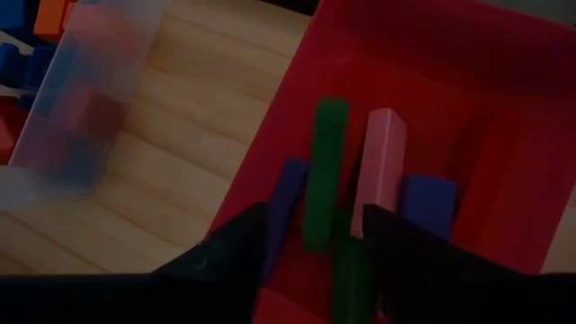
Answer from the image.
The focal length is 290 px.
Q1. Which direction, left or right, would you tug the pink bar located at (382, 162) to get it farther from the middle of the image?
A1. Right

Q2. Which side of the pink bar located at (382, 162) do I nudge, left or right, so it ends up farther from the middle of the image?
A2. Left

